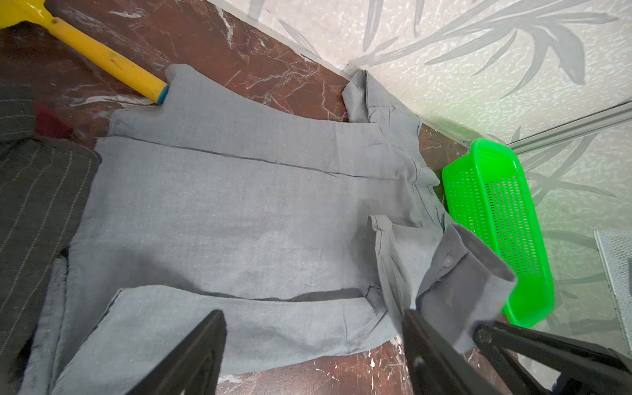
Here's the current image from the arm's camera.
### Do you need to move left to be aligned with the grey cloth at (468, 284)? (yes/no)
no

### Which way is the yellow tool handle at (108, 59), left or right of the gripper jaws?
left

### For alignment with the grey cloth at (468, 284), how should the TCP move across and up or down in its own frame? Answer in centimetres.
13.9 cm to the right / 6.6 cm down

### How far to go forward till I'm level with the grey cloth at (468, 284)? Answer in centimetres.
8.1 cm

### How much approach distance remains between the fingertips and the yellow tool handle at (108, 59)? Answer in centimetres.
21.0 cm

